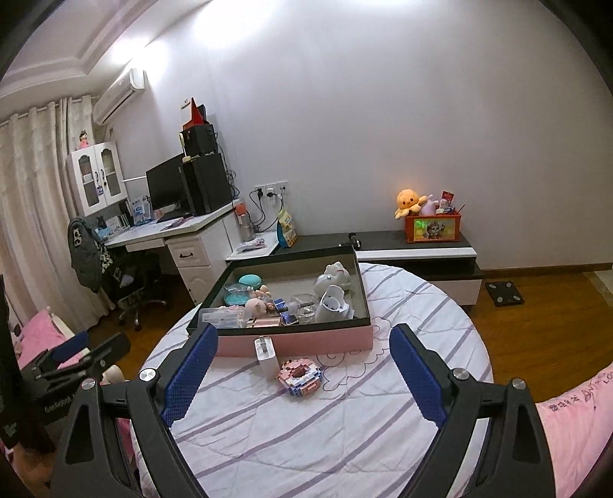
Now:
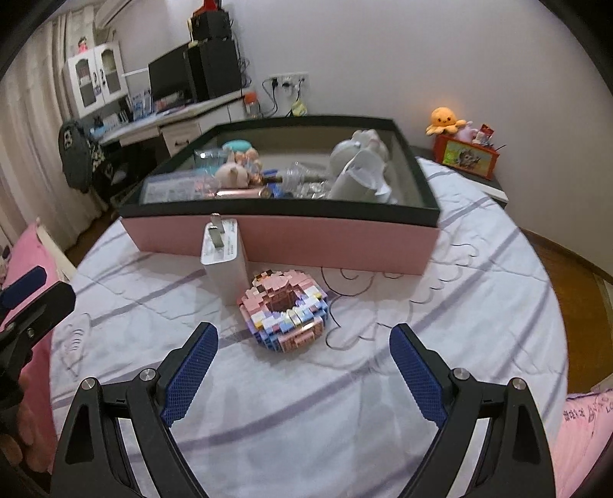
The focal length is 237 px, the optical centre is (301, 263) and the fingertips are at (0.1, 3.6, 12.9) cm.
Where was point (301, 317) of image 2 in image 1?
[309, 377]
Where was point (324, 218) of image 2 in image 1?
[314, 331]
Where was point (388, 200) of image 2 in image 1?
[347, 314]
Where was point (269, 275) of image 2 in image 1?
[290, 362]
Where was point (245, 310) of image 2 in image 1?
[281, 379]
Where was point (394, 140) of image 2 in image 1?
[354, 261]
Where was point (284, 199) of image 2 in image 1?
[292, 325]
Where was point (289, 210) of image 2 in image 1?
[295, 330]
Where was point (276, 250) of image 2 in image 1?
[291, 349]
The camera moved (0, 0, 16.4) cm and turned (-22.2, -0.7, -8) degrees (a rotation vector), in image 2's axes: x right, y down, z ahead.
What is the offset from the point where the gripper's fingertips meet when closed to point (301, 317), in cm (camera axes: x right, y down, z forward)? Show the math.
In image 1: (309, 377)
Lens distortion: too large to triangulate
Estimated depth ≈ 12.8 cm
Right of the camera = (x - centre x) * depth / focal length = (301 - 301) * 12.8 / 237 = 0.0 cm
Down from the camera = (y - centre y) * depth / focal length = (317 - 263) * 12.8 / 237 = 2.9 cm
Offset = (right, down, depth) - fingertips = (0.0, 2.9, 12.8) - (0.1, 3.6, 12.9) = (-0.1, -0.7, -0.1) cm
Would closing now pinch that exact spot? yes
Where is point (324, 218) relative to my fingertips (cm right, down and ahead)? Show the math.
In image 1: (314, 331)
Lens distortion: too large to triangulate
Estimated depth ≈ 14.2 cm
Right of the camera = (x - centre x) * depth / focal length = (324 - 301) * 14.2 / 237 = 1.4 cm
Down from the camera = (y - centre y) * depth / focal length = (218 - 263) * 14.2 / 237 = -2.7 cm
Offset = (right, down, depth) - fingertips = (1.4, -2.7, 14.2) - (0.1, 3.6, 12.9) = (1.3, -6.3, 1.3) cm
Would closing now pinch that exact spot? no
